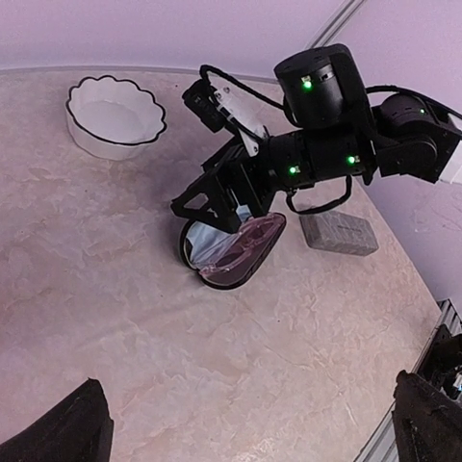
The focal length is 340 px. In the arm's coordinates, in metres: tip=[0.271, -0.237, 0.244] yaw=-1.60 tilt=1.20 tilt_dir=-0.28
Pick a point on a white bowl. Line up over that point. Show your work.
White bowl: at (115, 117)
Spot straight below the gripper: (109, 430)
Error right in the picture ≈ -0.083 m
Error up in the picture ≈ 0.384 m
Picture right, in the arm's axes = (cos(yaw), sin(yaw)) = (cos(-1.60), sin(-1.60)) = (-0.029, -1.000)
Picture up, in the arm's axes = (-sin(yaw), cos(yaw)) = (1.000, -0.029)
Move = error right × picture right + error up × picture up = -0.083 × (-0.029, -1.000) + 0.384 × (1.000, -0.029) = (0.386, 0.072) m
Goal = tip + move = (0.271, -0.237) + (0.386, 0.072) = (0.657, -0.165) m
Length of the move = √(0.386² + 0.072²) = 0.393 m
Lined up before moving (within 0.02 m)? 0.393 ≥ 0.02, so no
